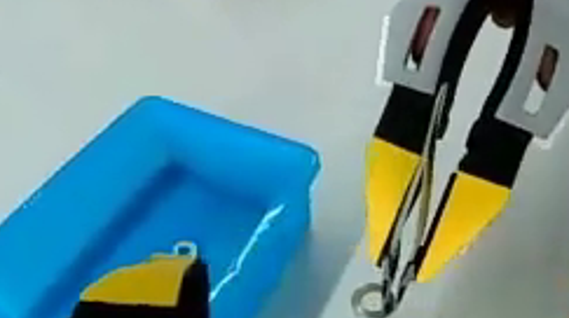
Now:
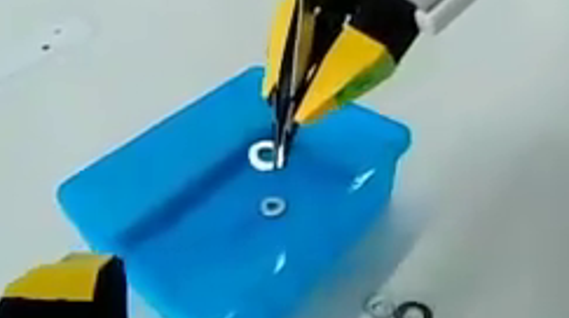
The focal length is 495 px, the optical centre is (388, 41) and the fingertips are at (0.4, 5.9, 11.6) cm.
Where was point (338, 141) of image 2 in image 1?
[245, 172]
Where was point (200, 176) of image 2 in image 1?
[104, 227]
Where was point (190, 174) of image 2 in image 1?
[95, 226]
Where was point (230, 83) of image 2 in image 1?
[124, 115]
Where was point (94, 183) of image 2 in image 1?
out of view
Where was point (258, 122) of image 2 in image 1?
[160, 160]
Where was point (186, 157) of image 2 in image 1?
[85, 211]
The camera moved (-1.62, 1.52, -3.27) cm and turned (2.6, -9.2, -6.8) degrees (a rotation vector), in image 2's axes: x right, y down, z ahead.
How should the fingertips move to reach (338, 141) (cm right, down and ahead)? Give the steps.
Match in image 1: (245, 172)
Lens distortion: too large to triangulate
Estimated depth ≈ 30.5 cm
Right of the camera = (x − centre x) × depth / focal length = (338 − 388) × 30.5 / 495 = -3.1 cm
Down from the camera = (y − centre y) × depth / focal length = (141 − 41) × 30.5 / 495 = 6.2 cm
From the fingertips = (right, down, depth) − fingertips = (-3.1, 6.2, 30.5) − (0.4, 5.9, 11.6) = (-3.5, 0.3, 18.9) cm
Between the fingers? no
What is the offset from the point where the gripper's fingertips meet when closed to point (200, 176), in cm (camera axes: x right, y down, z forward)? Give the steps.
Match in image 1: (104, 227)
Lens distortion: too large to triangulate
Estimated depth ≈ 28.6 cm
Right of the camera ≈ -11.8 cm
Down from the camera ≈ 8.5 cm
From the fingertips = (right, down, depth) − fingertips = (-11.8, 8.5, 28.6) − (0.4, 5.9, 11.6) = (-12.2, 2.6, 17.0) cm
Between the fingers? no
